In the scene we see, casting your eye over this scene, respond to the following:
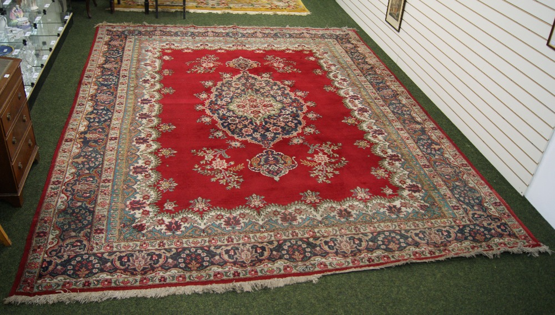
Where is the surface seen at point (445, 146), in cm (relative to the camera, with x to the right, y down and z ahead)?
(148, -9, 411)

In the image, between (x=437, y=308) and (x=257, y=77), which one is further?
(x=257, y=77)

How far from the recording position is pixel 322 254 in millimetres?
2957

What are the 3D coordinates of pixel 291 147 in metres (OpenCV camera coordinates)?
(0.12, -0.08, 3.93)

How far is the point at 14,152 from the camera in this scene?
3053mm

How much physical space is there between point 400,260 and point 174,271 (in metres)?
1.41

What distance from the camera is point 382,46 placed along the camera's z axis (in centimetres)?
602

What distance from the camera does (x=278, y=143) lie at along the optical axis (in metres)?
3.98

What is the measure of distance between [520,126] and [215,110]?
2.60 meters

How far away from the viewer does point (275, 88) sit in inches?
190

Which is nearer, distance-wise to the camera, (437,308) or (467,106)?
(437,308)

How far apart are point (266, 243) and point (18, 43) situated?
319cm

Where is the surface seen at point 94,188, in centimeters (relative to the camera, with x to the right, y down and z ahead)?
(-132, 22, 334)

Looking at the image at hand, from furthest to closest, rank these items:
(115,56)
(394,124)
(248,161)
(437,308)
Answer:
1. (115,56)
2. (394,124)
3. (248,161)
4. (437,308)

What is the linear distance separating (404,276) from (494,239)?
2.52 feet

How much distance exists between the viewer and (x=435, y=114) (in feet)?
15.2

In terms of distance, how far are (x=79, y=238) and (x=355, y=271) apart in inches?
68.2

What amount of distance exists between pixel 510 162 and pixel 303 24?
361 cm

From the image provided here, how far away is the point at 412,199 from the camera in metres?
3.47

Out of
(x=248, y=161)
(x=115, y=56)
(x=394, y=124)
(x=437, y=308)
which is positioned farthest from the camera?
(x=115, y=56)

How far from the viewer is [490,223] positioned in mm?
3299

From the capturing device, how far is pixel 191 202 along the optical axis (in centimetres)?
328

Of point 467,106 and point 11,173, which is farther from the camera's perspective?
point 467,106
